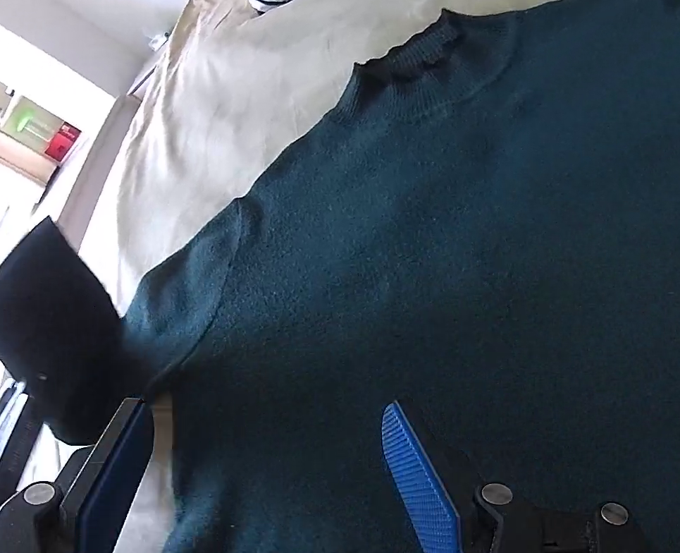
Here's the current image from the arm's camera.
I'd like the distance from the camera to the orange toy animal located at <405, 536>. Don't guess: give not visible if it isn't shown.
not visible
